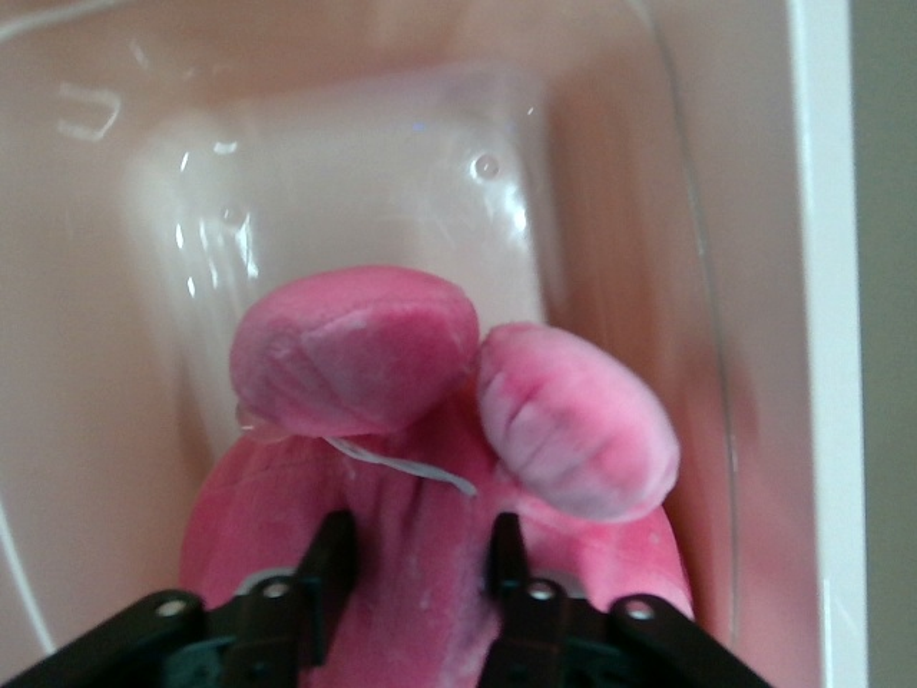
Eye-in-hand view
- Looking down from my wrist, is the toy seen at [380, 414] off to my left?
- yep
